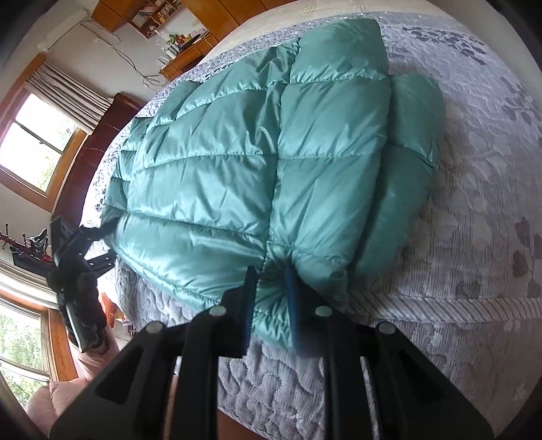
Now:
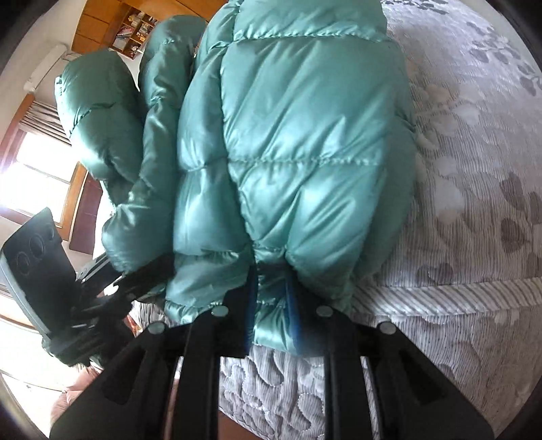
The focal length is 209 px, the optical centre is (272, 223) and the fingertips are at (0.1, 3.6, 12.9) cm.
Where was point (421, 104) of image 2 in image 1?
[463, 148]
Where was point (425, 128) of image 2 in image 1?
[467, 170]
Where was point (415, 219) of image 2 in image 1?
[456, 244]
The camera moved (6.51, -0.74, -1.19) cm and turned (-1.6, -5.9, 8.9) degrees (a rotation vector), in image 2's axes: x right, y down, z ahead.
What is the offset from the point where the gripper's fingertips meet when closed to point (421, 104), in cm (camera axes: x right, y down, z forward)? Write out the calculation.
Match in image 1: (463, 148)
Lens distortion: too large to triangulate
Estimated depth ≈ 11.7 cm
Right of the camera ≈ 12.1 cm
Down from the camera ≈ -9.7 cm
Offset = (right, down, depth) − fingertips = (12.1, -9.7, 11.7) − (0.1, 3.6, 12.9) = (12.0, -13.3, -1.2) cm
If I closed now, would that point be between the fingertips? no
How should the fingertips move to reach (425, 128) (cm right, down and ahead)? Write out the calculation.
Match in image 1: (467, 170)
Lens distortion: too large to triangulate
Estimated depth ≈ 11.3 cm
Right of the camera ≈ 11.4 cm
Down from the camera ≈ -7.1 cm
Offset = (right, down, depth) − fingertips = (11.4, -7.1, 11.3) − (0.1, 3.6, 12.9) = (11.3, -10.7, -1.6) cm
If I closed now, would that point be between the fingertips? no
